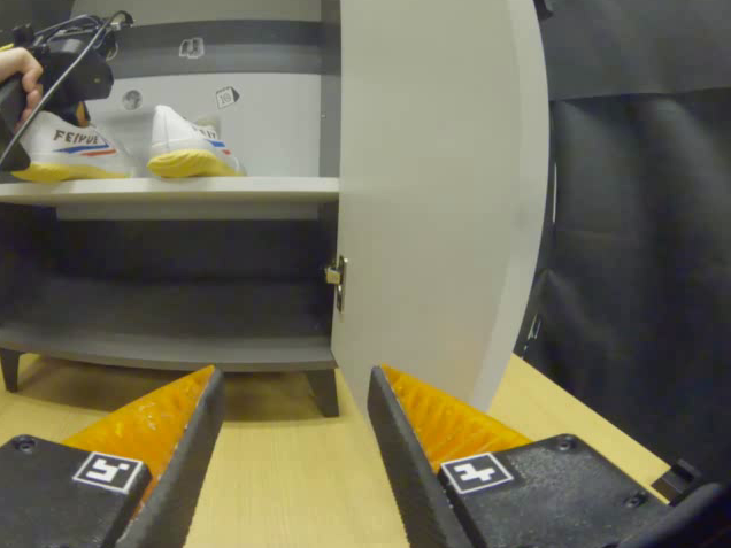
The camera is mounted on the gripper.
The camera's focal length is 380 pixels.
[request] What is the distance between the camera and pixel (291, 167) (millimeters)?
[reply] That's 581 mm.
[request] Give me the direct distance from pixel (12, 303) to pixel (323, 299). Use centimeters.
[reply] Best guess: 47.1 cm.
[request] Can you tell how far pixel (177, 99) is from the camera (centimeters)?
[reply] The depth is 48.5 cm.
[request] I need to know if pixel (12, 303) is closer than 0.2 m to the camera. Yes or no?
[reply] No
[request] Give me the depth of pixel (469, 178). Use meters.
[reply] That's 0.148 m.
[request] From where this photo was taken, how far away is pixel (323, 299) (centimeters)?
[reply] Somewhere near 52.6 cm.
